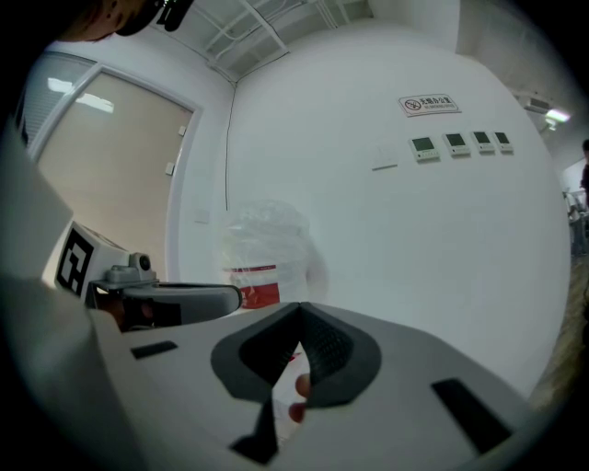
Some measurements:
**Question:** Check whether the distance from the camera to the point at <275, 236> exceeds 20 inches. Return a boolean.
**Answer:** false

**Question:** Check whether the distance from the camera to the point at <327, 203> exceeds 10 inches. Return a boolean.
**Answer:** true

**Question:** Check whether the distance from the camera to the point at <365, 212> exceeds 32 inches. Return a boolean.
**Answer:** false

**Question:** Check whether the distance from the camera to the point at <212, 259> exceeds 20 inches. Return a boolean.
**Answer:** true

**Question:** Check whether the distance from the camera to the point at <281, 208> exceeds 20 inches. Return a boolean.
**Answer:** false

**Question:** Check whether the distance from the camera to the point at <230, 170> exceeds 70 inches. Return a boolean.
**Answer:** false

**Question:** At what distance from the camera does the point at <238, 221> appear? [inches]
**Answer:** 11.8 inches

